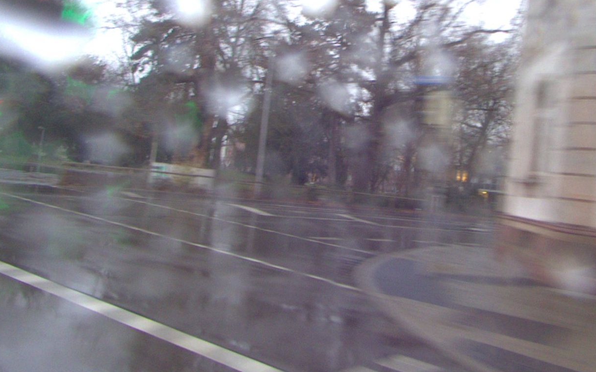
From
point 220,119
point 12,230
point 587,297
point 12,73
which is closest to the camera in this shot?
point 587,297

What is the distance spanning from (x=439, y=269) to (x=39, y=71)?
47.2 meters

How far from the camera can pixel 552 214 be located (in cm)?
837

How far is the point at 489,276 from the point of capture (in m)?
8.72

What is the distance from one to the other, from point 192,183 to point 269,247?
1641 cm

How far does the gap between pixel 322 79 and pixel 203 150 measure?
987cm

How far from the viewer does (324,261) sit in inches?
365

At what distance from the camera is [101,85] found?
2926cm

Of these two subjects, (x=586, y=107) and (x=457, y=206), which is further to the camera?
(x=457, y=206)

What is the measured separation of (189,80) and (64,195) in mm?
14847

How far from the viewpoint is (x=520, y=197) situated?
10509mm

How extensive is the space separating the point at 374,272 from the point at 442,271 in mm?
1530

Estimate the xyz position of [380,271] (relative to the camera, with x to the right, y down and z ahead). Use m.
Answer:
(1.55, 1.53, 8.90)

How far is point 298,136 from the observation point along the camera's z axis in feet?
232

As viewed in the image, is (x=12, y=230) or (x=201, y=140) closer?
(x=12, y=230)

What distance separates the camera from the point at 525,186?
10.2m

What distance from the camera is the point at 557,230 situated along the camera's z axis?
803cm

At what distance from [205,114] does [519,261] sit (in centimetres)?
2663

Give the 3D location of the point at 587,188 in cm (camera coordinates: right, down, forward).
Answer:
(486, 5, 766)

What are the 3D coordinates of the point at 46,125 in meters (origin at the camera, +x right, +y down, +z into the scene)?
(-28.05, -6.61, 57.97)

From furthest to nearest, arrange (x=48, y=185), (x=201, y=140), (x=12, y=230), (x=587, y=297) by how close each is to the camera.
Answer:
(x=201, y=140) → (x=48, y=185) → (x=12, y=230) → (x=587, y=297)

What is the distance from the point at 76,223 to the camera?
33.3 ft

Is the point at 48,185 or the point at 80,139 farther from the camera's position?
the point at 80,139
